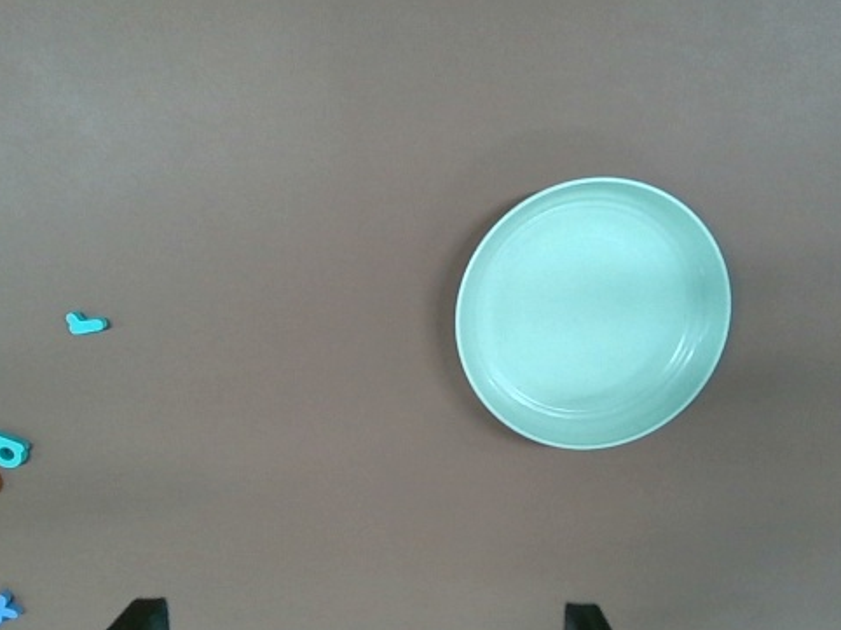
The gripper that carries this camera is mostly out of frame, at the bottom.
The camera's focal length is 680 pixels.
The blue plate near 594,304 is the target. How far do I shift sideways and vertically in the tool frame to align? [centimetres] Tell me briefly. Shift 14.5 cm right and 7.1 cm up.
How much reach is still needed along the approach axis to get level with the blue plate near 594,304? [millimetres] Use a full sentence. Depth-wise, along the approach, the blue plate near 594,304 lies in front of the fingers by 348 mm.
